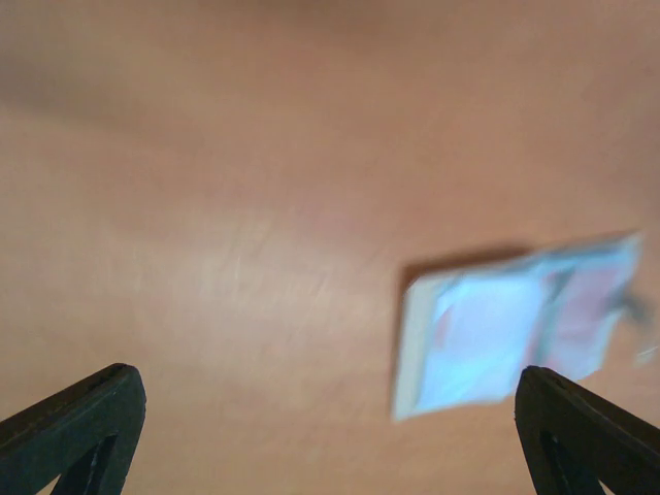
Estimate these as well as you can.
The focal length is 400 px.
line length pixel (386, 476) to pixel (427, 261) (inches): 7
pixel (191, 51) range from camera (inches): 5
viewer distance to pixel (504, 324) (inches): 10
